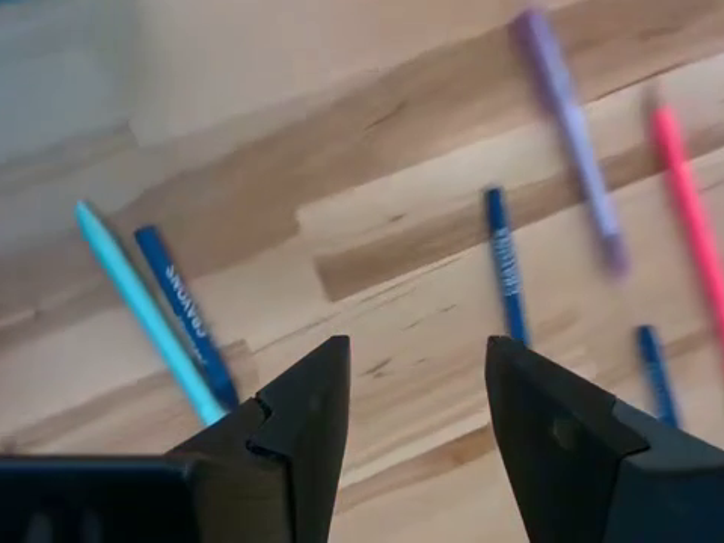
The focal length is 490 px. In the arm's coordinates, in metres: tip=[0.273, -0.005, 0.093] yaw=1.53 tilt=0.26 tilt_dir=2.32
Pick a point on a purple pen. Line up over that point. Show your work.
Purple pen: at (531, 24)
Spot straight below the gripper: (357, 278)
Gap right in the image ≈ 0.079 m
Gap up in the image ≈ 0.112 m
Image right, in the arm's axes = (cos(yaw), sin(yaw)) = (cos(1.53), sin(1.53)) = (0.041, 0.999)
Image up, in the arm's axes = (-sin(yaw), cos(yaw)) = (-0.999, 0.041)
Move = gap right × image right + gap up × image up = 0.079 × (0.041, 0.999) + 0.112 × (-0.999, 0.041) = (-0.109, 0.084) m
Goal = tip + move = (0.273, -0.005) + (-0.109, 0.084) = (0.164, 0.079) m
Distance to move = √((-0.109)² + 0.084²) = 0.138 m
Lined up before the move (within 0.02 m)? 0.138 ≥ 0.02, so no
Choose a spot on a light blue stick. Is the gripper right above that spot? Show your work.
Light blue stick: at (109, 254)
Spot straight below the gripper: (357, 278)
Gap right in the image ≈ -0.103 m
Gap up in the image ≈ 0.014 m
Image right, in the arm's axes = (cos(yaw), sin(yaw)) = (cos(1.53), sin(1.53)) = (0.041, 0.999)
Image up, in the arm's axes = (-sin(yaw), cos(yaw)) = (-0.999, 0.041)
Move = gap right × image right + gap up × image up = -0.103 × (0.041, 0.999) + 0.014 × (-0.999, 0.041) = (-0.018, -0.102) m
Goal = tip + move = (0.273, -0.005) + (-0.018, -0.102) = (0.255, -0.107) m
Distance to move = √((-0.018)² + (-0.102)²) = 0.104 m
Lined up (within 0.02 m)? 0.104 ≥ 0.02, so no
